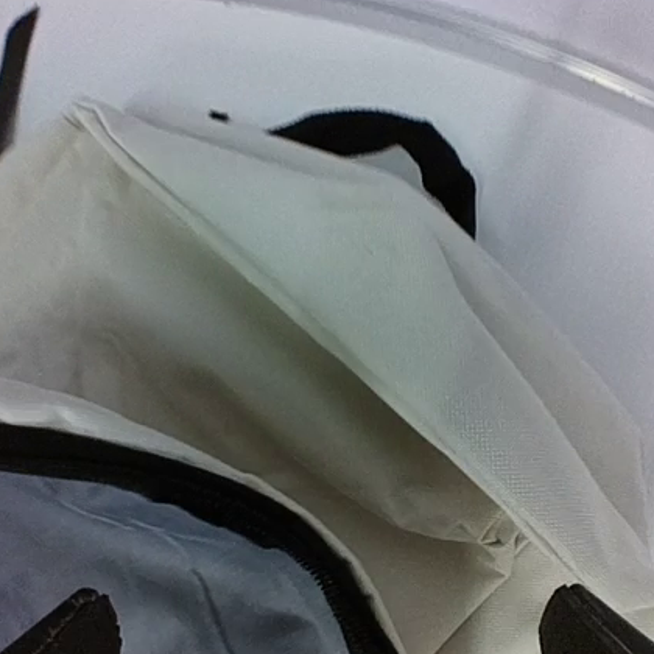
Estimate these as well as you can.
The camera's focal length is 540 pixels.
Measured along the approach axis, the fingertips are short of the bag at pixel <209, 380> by 5in.
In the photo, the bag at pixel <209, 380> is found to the left of the gripper.
